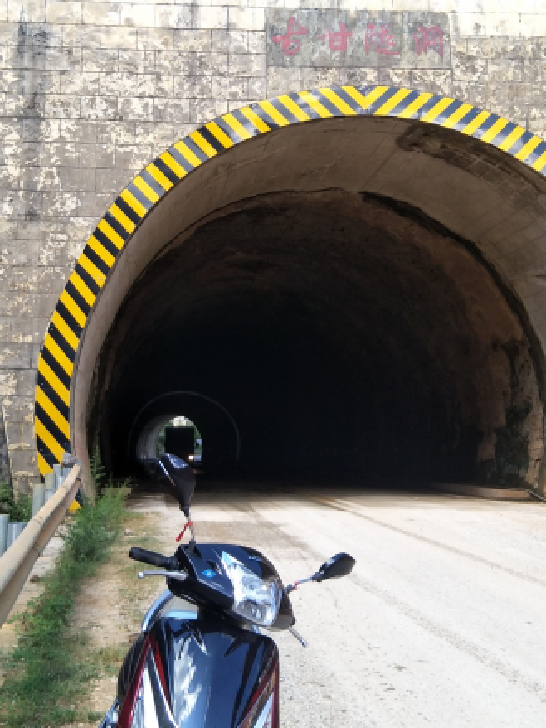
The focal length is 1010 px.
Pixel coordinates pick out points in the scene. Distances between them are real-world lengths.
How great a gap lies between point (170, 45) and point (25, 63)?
1.45 m

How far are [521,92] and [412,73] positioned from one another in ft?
3.86

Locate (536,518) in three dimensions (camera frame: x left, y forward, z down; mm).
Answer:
(-2591, 10206, 1499)

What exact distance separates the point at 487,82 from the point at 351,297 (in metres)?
8.07

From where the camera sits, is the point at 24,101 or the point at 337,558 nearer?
the point at 337,558

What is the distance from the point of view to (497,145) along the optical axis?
33.7 ft

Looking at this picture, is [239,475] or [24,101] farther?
[239,475]

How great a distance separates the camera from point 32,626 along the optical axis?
15.9 feet

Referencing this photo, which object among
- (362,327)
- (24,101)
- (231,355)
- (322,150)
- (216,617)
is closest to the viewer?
(216,617)

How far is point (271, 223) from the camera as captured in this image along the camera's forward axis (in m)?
14.8

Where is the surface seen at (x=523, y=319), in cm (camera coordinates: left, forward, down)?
(-314, 1275, -58)

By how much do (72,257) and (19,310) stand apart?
71 cm

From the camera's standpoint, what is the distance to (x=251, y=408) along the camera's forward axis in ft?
92.1

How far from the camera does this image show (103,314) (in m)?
10.5

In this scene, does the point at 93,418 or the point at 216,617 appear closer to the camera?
the point at 216,617

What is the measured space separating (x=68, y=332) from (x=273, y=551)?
3.16 m

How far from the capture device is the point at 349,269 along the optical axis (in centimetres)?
1682

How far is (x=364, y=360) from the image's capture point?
66.4 feet

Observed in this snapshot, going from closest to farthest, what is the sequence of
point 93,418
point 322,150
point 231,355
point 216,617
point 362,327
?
point 216,617 < point 322,150 < point 93,418 < point 362,327 < point 231,355

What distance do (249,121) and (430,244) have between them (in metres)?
4.59

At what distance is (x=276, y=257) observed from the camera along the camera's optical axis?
1710cm

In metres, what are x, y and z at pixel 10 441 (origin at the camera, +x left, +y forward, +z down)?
(2.43, 9.38, 0.71)

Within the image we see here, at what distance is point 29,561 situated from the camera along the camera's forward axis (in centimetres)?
468
